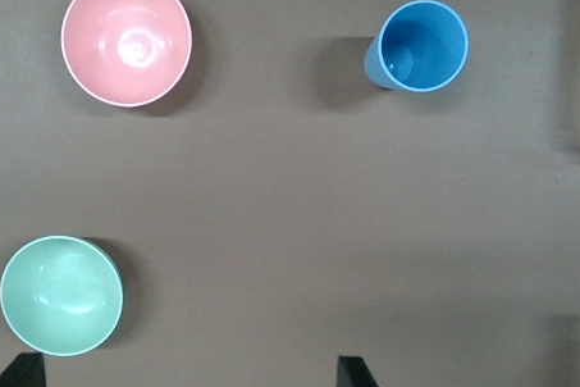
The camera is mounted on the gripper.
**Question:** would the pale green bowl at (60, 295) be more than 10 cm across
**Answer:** yes

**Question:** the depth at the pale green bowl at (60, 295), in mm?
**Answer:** approximately 580 mm

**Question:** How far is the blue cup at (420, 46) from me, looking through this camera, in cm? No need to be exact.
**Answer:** approximately 53 cm

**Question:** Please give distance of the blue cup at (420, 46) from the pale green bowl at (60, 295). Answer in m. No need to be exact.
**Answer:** approximately 0.49 m

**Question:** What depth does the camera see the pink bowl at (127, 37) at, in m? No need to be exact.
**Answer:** approximately 0.55 m

